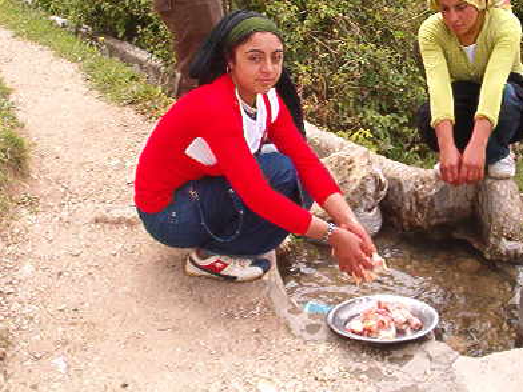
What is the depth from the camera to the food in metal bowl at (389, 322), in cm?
346.9
